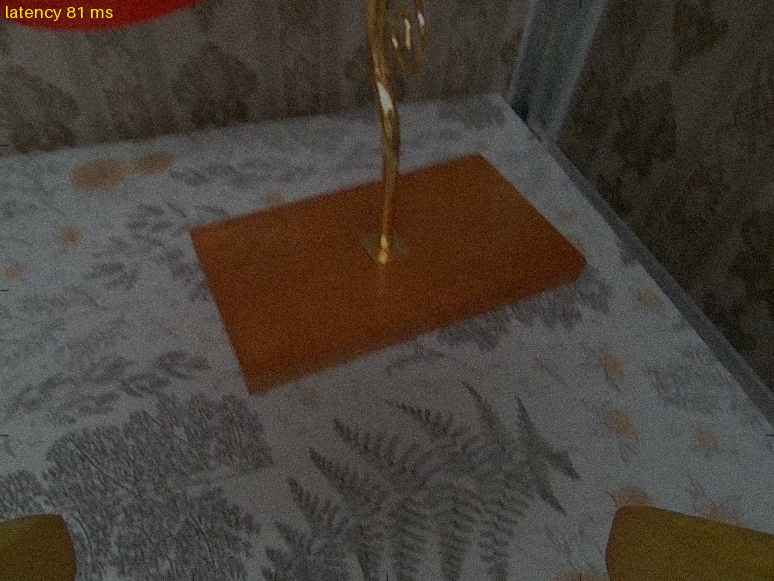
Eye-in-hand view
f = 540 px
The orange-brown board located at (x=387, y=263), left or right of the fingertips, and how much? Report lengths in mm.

right 31

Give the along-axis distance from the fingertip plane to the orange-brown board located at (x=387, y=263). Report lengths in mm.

236

